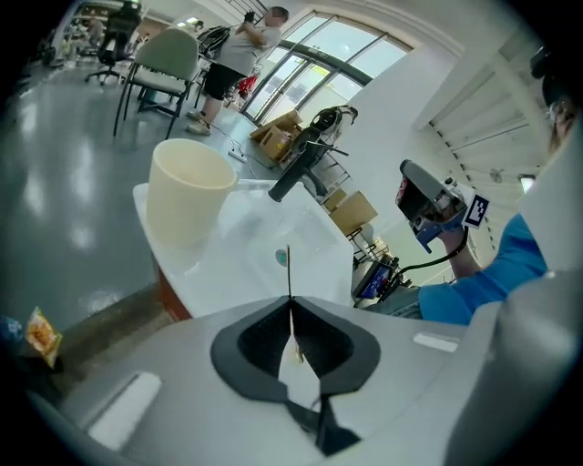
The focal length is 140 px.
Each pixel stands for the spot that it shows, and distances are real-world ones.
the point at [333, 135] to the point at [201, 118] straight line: 1.72 m
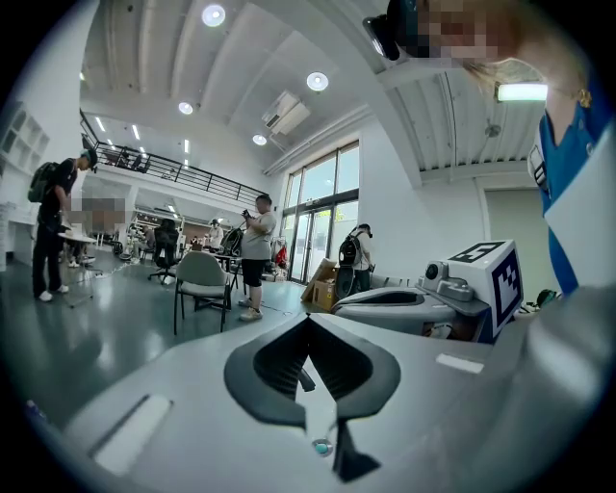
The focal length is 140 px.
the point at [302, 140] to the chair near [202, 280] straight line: 5.75 m
